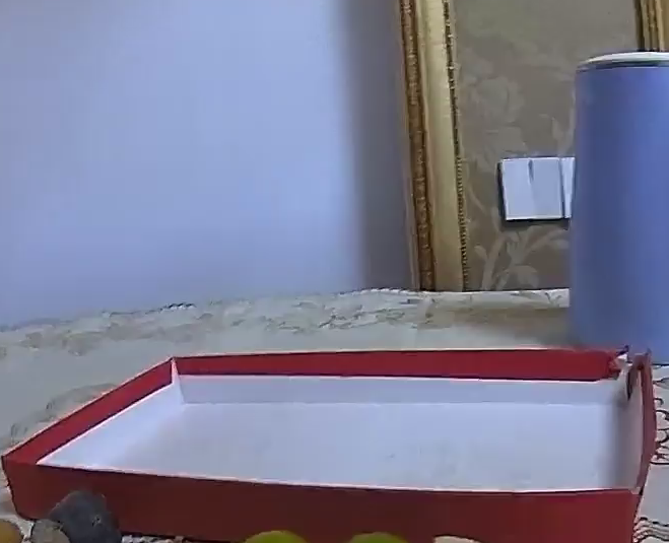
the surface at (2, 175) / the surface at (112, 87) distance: 23.4 cm
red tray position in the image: (333, 512)
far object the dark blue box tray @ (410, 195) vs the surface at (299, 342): not found
